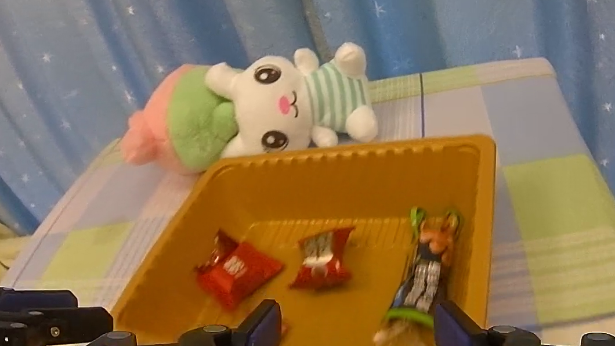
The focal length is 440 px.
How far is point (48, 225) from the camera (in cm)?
60.1
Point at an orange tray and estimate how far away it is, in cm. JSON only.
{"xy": [266, 200], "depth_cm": 41.9}
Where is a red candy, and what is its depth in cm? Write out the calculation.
Location: (324, 269)
Edges: (320, 288), (322, 232)
Span in pixels = √((322 − 320)² + (288 − 232)²) = 56 px
Physical span ≈ 4.4 cm
Distance from the camera = focal length × physical span / span in pixels = 440 × 4.4 / 56 = 34.6 cm
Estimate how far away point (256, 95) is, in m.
0.459
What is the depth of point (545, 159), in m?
0.385
